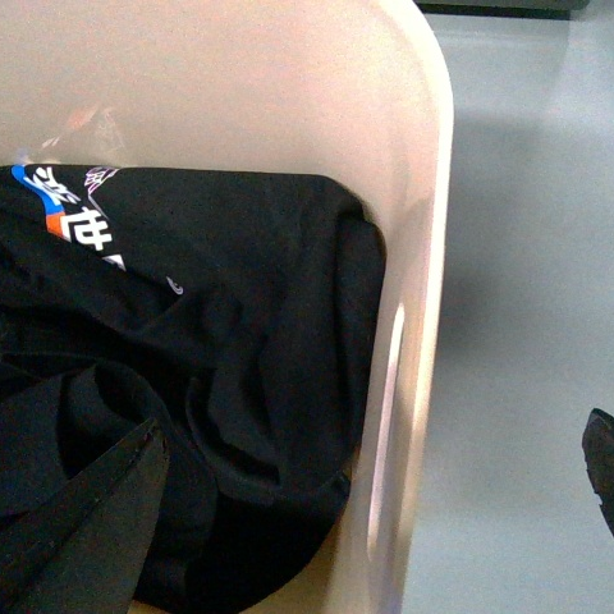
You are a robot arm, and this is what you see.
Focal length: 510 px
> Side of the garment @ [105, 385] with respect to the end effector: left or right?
Left for the garment @ [105, 385].
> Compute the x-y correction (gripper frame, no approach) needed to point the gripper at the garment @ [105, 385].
Move the gripper 12.4 cm to the left and 10.0 cm down.
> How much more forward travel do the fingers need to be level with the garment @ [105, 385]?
Still 13.9 cm.
